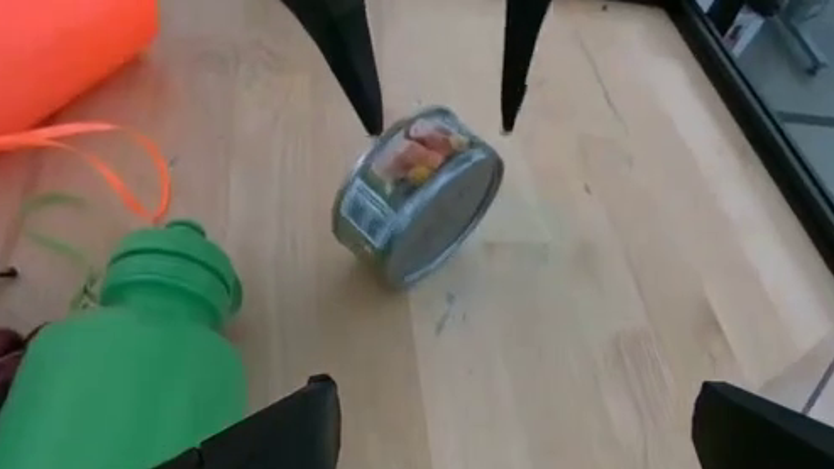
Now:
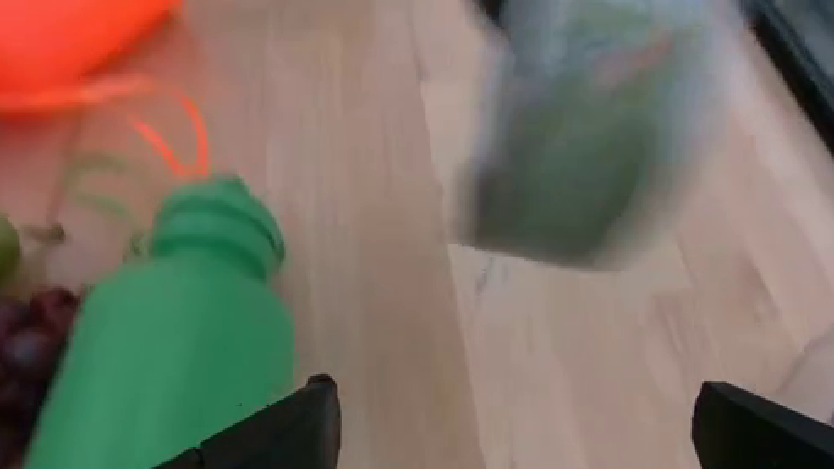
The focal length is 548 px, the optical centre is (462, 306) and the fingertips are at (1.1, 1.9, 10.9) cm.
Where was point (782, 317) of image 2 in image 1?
[737, 359]
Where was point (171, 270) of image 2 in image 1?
[122, 316]
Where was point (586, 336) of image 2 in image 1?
[544, 376]
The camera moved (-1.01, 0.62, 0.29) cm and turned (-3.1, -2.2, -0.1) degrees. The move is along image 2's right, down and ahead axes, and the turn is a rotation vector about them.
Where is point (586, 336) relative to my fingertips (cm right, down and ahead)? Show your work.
Match in image 1: (544, 376)
Lens distortion: small
Without the rotation = (544, 376) rotated by (3.1, 2.2, 0.1) degrees = (565, 347)
Shift in x = 565 - 586 = -21 px
Pixels from centre = 565 - 462 = 103 px
Depth = (focal length · move right - pixels from centre · move ahead) / shift = (548 · (-1.01) - 103 · 0.29) / (-21) = (-553.48 - 29.87) / (-21) = -583.35 / (-21) = 27.8 cm
Right of the camera = (x - centre x) · depth / focal length = (586 - 462) · 27.8 / 548 = 6.3 cm
Down from the camera = (y - centre y) · depth / focal length = (336 - 306) · 27.8 / 548 = 1.5 cm
From the fingertips = (right, down, depth) - fingertips = (6.3, 1.5, 27.8) - (1.1, 1.9, 10.9) = (5.2, -0.4, 16.9) cm
Between the fingers? no
